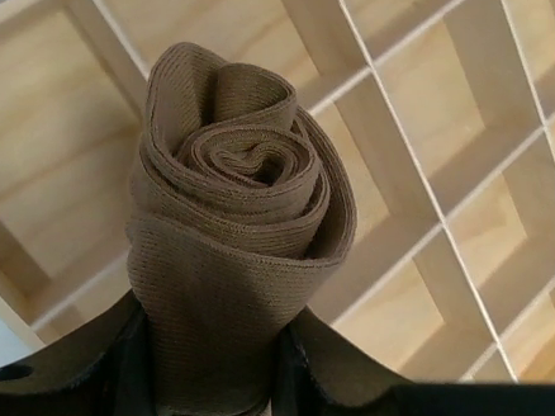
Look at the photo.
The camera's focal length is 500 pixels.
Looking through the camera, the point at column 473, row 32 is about 343 millimetres away.
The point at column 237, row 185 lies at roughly 101 millimetres from the camera.
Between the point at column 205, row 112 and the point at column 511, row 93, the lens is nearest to the point at column 205, row 112.
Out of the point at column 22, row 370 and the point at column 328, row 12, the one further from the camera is the point at column 328, row 12.
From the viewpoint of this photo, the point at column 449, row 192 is 341 millimetres away.
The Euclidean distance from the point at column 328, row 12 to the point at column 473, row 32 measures 124 millimetres.
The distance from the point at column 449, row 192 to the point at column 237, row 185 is 269 millimetres.
